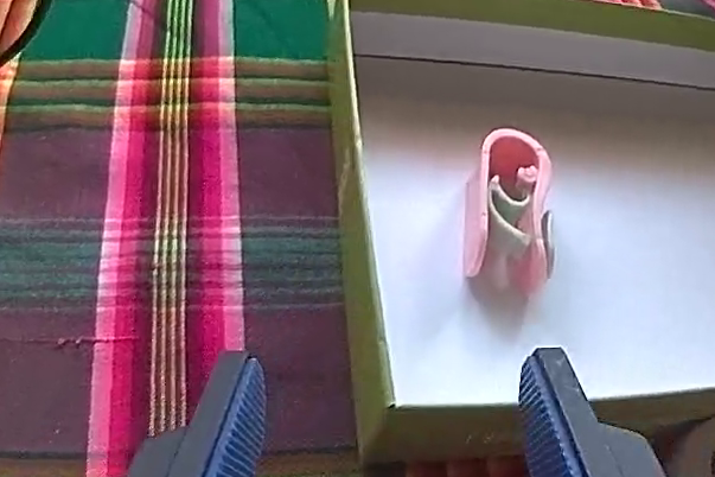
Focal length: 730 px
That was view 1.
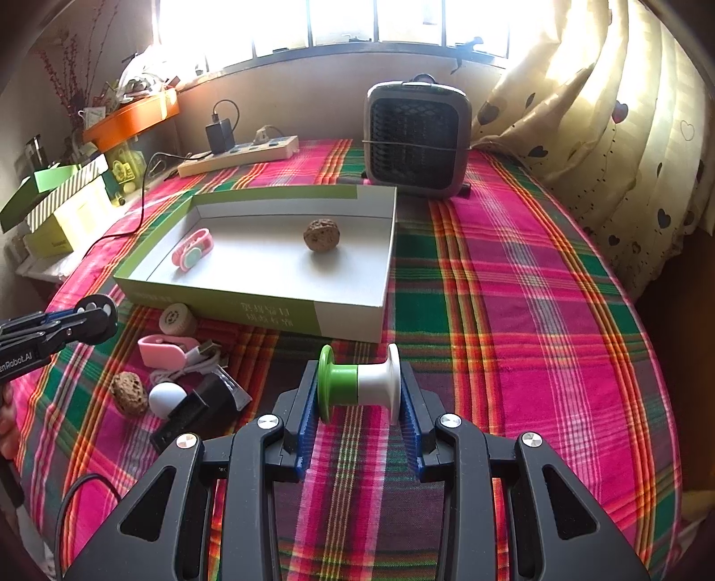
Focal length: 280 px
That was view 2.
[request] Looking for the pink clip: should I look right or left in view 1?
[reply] right
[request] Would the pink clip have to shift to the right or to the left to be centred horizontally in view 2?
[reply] right
